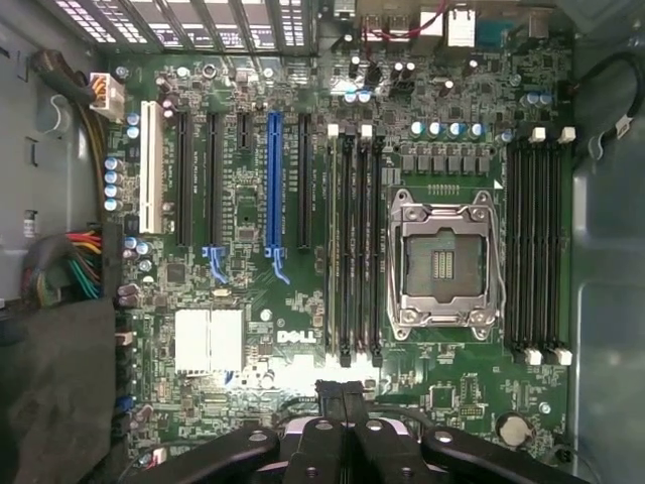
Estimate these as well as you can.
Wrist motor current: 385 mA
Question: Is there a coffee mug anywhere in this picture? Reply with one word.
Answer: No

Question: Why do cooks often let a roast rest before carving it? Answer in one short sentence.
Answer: Resting helps the meat hold on to its juices when it is cut.

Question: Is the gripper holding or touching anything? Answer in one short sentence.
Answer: Its closed tips are near the lower end of the memory slots, but it's hard to tell whether they are touching or holding anything.

Question: depth from camera for the spot at (464, 140)
(in centimeters)
Answer: 27.6 cm

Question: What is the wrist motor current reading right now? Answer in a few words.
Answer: 385 mA

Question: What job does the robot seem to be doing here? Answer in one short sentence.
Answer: It seems to be working on the inside of a desktop computer, possibly installing or removing a memory module.

Question: Estimate, in the real 3D scene, the distance from the socket at (442, 263) to the spot at (93, 138). (in centimeters)
Answer: 25.0 cm

